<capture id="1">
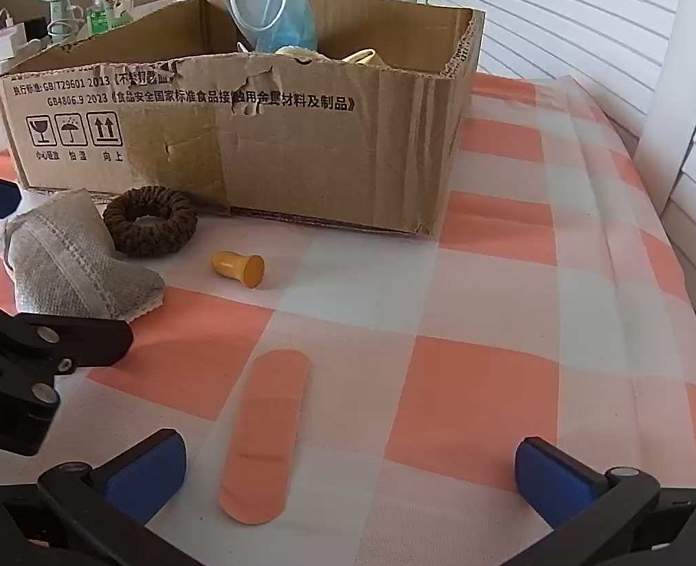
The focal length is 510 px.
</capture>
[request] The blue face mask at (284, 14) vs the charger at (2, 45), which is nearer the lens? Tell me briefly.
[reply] The blue face mask, I think.
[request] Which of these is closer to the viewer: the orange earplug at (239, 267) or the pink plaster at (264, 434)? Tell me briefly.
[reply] Should be the pink plaster.
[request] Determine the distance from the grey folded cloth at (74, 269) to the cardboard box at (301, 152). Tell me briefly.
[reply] Around 10.2 centimetres, point to point.
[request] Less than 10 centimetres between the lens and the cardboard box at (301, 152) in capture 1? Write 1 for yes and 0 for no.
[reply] 0
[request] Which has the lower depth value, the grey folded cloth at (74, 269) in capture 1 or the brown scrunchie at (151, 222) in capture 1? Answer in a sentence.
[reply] The grey folded cloth is in front.
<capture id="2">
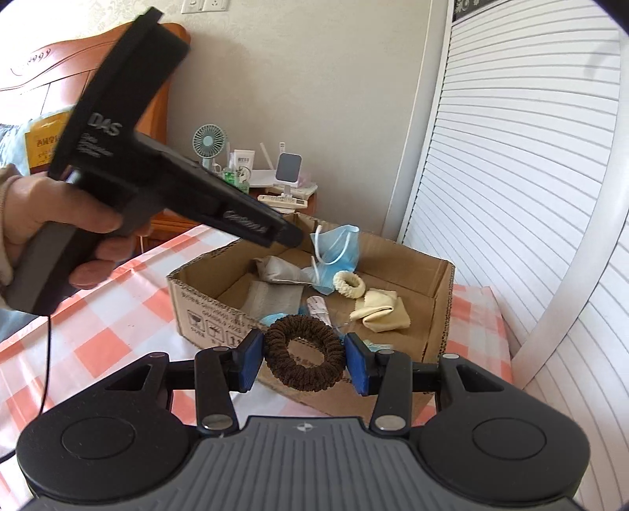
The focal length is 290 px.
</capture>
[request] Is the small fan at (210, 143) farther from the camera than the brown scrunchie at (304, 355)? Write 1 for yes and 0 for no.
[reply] 1
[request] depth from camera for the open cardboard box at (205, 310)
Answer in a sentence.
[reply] I'd estimate 24.1 centimetres.
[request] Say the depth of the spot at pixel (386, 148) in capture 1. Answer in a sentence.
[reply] Its depth is about 19.8 centimetres.
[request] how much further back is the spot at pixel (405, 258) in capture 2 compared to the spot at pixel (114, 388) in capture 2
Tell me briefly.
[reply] About 32.5 centimetres.
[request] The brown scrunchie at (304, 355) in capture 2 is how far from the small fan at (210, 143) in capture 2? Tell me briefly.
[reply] Best guess: 74.3 centimetres.
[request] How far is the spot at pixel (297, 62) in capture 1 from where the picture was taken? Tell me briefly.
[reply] 18.3 centimetres or so.
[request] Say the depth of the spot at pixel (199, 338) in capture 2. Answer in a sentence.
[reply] Its depth is about 27.0 centimetres.
